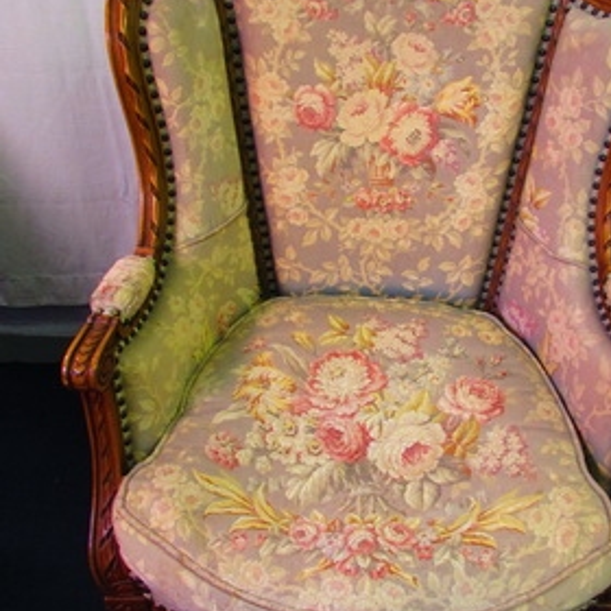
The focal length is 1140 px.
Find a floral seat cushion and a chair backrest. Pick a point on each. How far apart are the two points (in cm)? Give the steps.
Floral seat cushion: pixel (372, 483), depth ≈ 125.2 cm
Chair backrest: pixel (393, 112), depth ≈ 139.4 cm
Gap across the image ≈ 43.6 cm
Depth gap = 139.4 - 125.2 = 14.2 cm
Straight-line distance = sqrt(gap across the image^2 + depth gap^2) = sqrt(43.6^2 + 14.2^2) = 45.9 cm
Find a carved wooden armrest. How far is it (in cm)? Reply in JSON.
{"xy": [108, 324], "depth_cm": 120.9}
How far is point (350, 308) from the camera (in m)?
1.475
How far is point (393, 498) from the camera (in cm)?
123.8
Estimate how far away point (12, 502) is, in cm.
165.5
